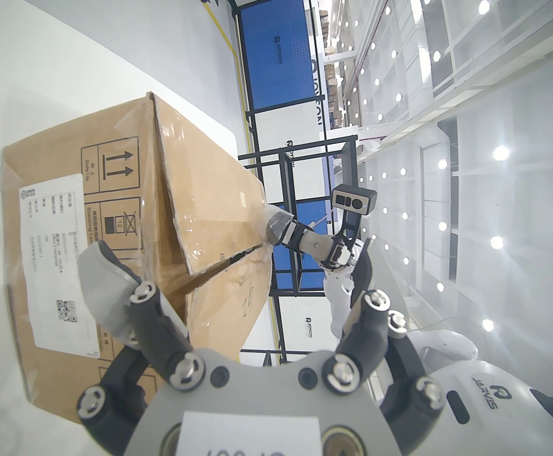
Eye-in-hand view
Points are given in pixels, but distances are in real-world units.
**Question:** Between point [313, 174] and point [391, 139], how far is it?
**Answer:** ~2.7m

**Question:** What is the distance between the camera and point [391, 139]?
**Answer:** ~4.4m

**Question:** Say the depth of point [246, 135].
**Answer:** ~3.0m

